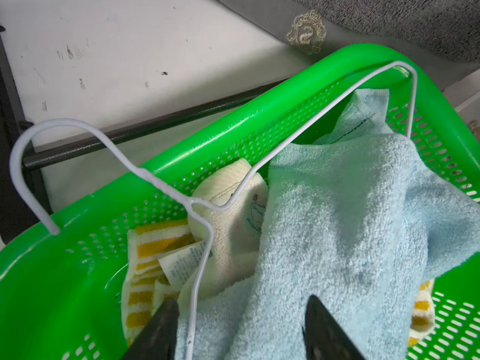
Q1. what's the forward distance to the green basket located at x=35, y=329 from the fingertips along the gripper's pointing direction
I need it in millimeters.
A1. The gripper's remaining advance to be level with the green basket is 24 millimeters.

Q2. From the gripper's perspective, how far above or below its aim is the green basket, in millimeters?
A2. In the gripper frame, the green basket's up/down displacement from the approach line is 55 millimeters down.

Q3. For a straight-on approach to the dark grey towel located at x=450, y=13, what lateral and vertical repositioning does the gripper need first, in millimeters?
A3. The gripper is lined up with the dark grey towel once it moves 196 millimeters right and 111 millimeters up.

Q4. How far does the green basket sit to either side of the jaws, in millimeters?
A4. The lateral move that lines the hand up with the green basket is 122 millimeters left.

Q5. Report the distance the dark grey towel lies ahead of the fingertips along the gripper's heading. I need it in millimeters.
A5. Moving straight along its axis, the tool tip reaches the level of the dark grey towel after 197 millimeters.

